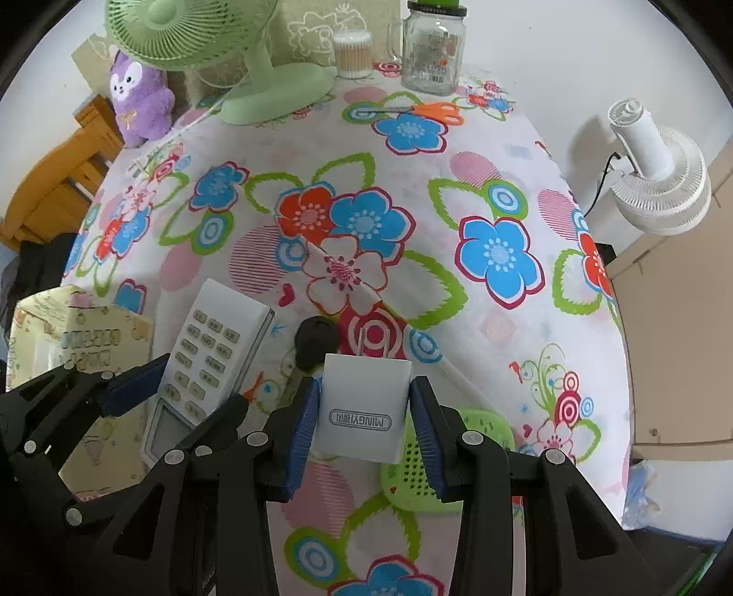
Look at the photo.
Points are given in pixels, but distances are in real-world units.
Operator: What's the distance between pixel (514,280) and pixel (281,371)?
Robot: 19.1 centimeters
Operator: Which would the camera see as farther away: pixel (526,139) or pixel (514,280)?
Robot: Pixel (526,139)
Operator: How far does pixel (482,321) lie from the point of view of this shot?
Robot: 19.5 centimeters
